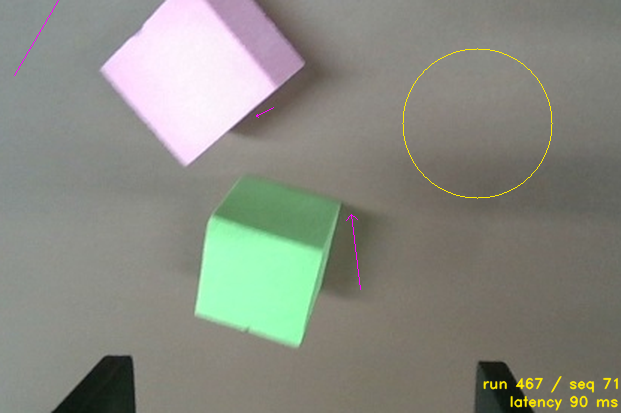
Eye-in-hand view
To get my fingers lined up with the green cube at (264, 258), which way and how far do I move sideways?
My estimate is 2.9 cm left.
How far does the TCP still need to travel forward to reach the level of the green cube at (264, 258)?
The green cube at (264, 258): 12.6 cm.
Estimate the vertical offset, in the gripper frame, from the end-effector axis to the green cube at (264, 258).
Move 0.8 cm up.
